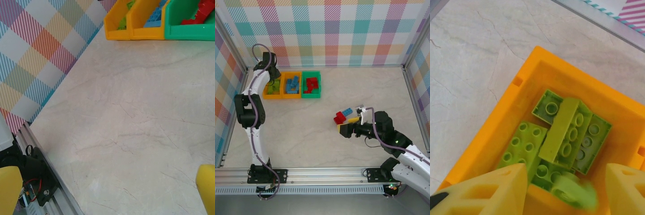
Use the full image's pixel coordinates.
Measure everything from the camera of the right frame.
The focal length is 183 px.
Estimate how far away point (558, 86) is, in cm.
18.2
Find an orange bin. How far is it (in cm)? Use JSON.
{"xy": [502, 127], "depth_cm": 14.7}
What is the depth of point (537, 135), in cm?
18.5
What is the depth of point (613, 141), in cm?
19.3
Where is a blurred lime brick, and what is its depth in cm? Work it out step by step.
Position in the image: (574, 192)
Opposite edges: (569, 205), (581, 182)
Size in the image = sqrt((581 - 569)^2 + (205 - 182)^2) = 26 px
Physical size ≈ 2.5 cm
Depth = focal length * physical size / size in the image = 183 * 2.5 / 26 = 17.6 cm
